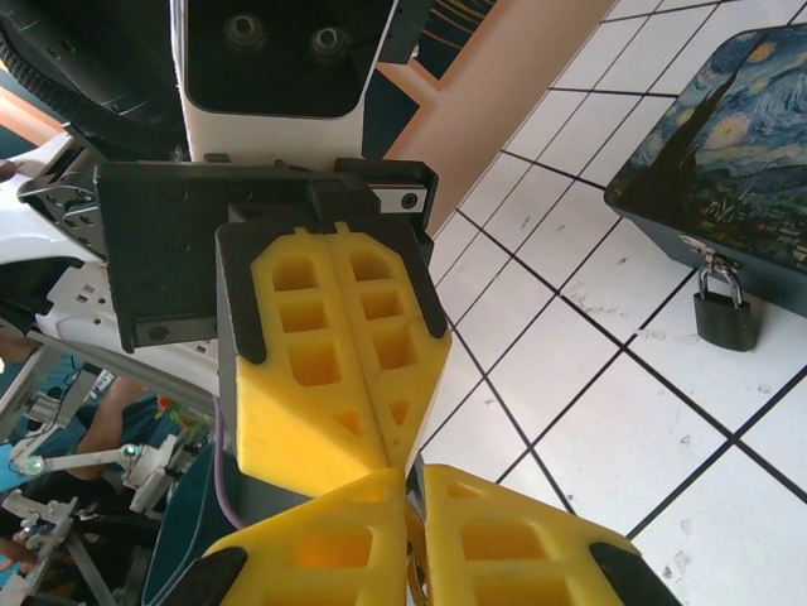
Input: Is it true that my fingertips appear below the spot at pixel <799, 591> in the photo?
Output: No.
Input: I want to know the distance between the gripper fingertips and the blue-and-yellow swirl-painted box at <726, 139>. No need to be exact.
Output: 28 centimetres.
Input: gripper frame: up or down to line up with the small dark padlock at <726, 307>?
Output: Down.
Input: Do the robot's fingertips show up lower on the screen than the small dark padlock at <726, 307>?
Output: Yes.
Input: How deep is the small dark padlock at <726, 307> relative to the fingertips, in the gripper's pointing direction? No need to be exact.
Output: 18 centimetres.
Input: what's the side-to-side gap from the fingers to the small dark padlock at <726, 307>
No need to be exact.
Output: Right 18 centimetres.
